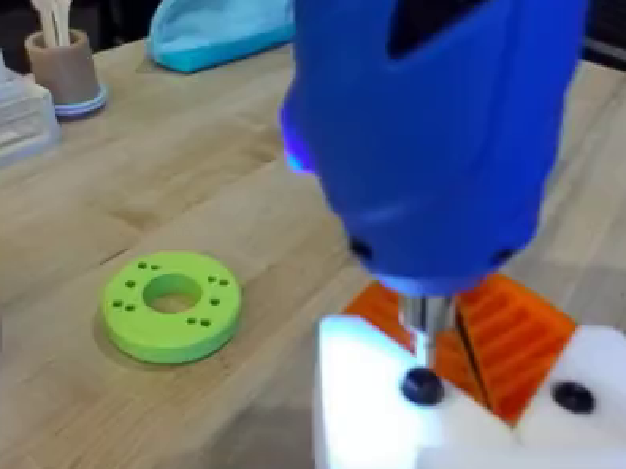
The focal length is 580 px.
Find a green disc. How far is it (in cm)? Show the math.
Location: (164, 336)
Opposite edges: (102, 308), (240, 308)
Span in pixels = 240 - 102 = 138 px
Physical span: about 8.5 cm
Depth = focal length * physical span / span in pixels = 580 * 8.5 / 138 = 35.7 cm
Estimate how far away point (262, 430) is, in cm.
32.2
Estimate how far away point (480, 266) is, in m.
0.13
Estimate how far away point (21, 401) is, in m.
0.32
